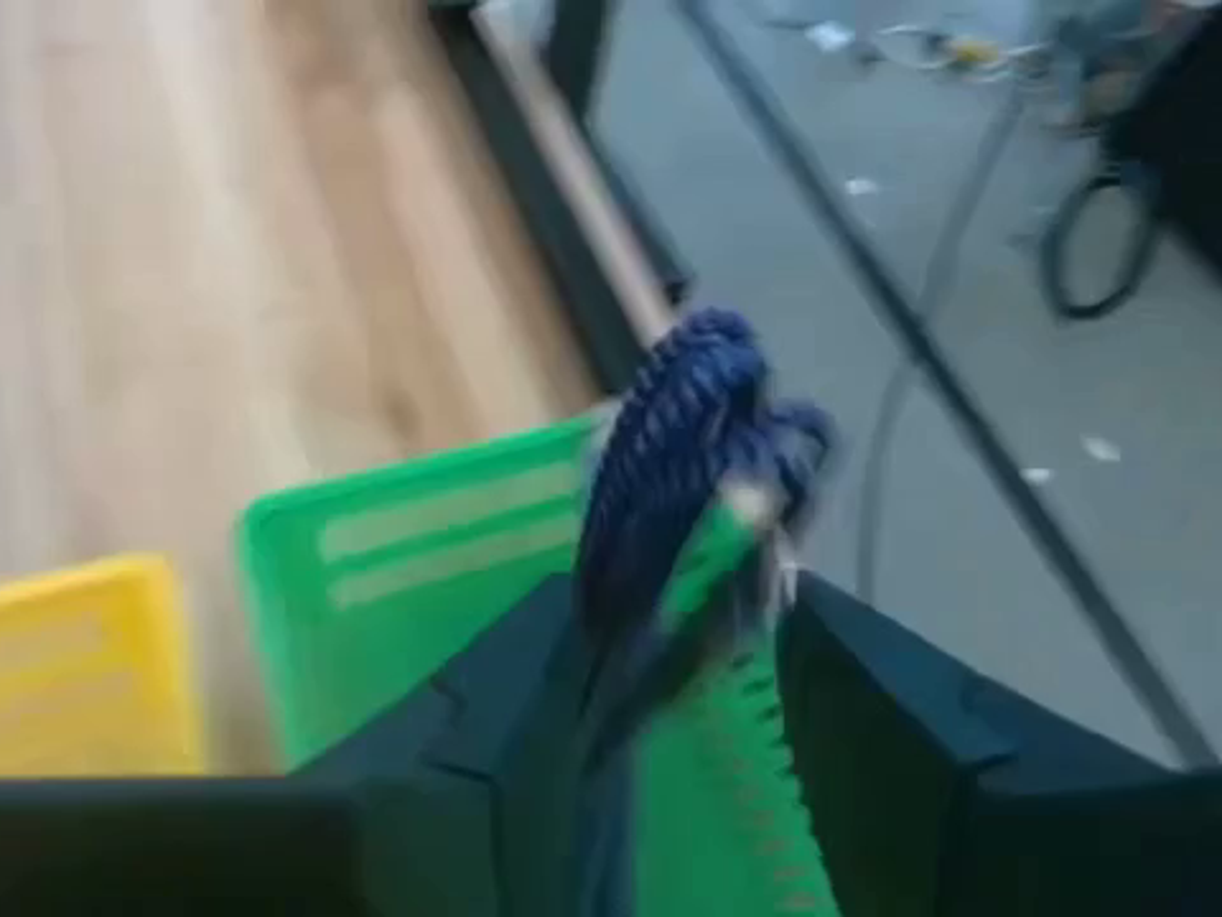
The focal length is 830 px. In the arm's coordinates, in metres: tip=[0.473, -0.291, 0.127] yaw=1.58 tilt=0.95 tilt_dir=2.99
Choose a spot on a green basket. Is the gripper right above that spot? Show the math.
Green basket: at (398, 551)
Where the gripper would land: (535, 802)
Gap right in the picture ≈ -0.043 m
Gap up in the picture ≈ 0.053 m
Picture right, in the arm's axes = (cos(yaw), sin(yaw)) = (cos(1.58), sin(1.58)) = (-0.009, 1.000)
Picture up, in the arm's axes = (-sin(yaw), cos(yaw)) = (-1.000, -0.009)
Move = gap right × picture right + gap up × picture up = -0.043 × (-0.009, 1.000) + 0.053 × (-1.000, -0.009) = (-0.053, -0.043) m
New position = tip + move = (0.473, -0.291) + (-0.053, -0.043) = (0.420, -0.334) m
Distance to move = √((-0.053)² + (-0.043)²) = 0.068 m
Lined up (within 0.02 m)? 0.068 ≥ 0.02, so no
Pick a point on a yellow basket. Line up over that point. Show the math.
Yellow basket: at (14, 678)
Where the gripper would land: (535, 802)
Gap right in the picture ≈ -0.121 m
Gap up in the picture ≈ 0.014 m
Picture right, in the arm's axes = (cos(yaw), sin(yaw)) = (cos(1.58), sin(1.58)) = (-0.009, 1.000)
Picture up, in the arm's axes = (-sin(yaw), cos(yaw)) = (-1.000, -0.009)
Move = gap right × picture right + gap up × picture up = -0.121 × (-0.009, 1.000) + 0.014 × (-1.000, -0.009) = (-0.013, -0.121) m
New position = tip + move = (0.473, -0.291) + (-0.013, -0.121) = (0.460, -0.412) m
Distance to move = √((-0.013)² + (-0.121)²) = 0.122 m
Lined up before moving (within 0.02 m)? 0.122 ≥ 0.02, so no
